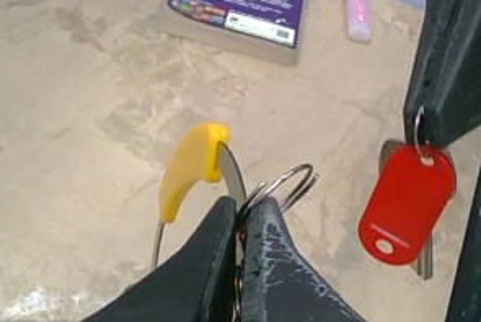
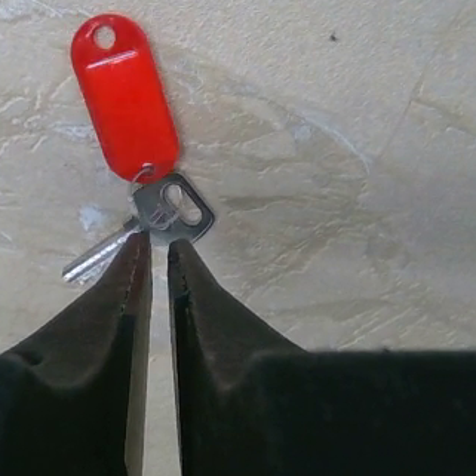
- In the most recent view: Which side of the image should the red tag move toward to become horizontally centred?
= right
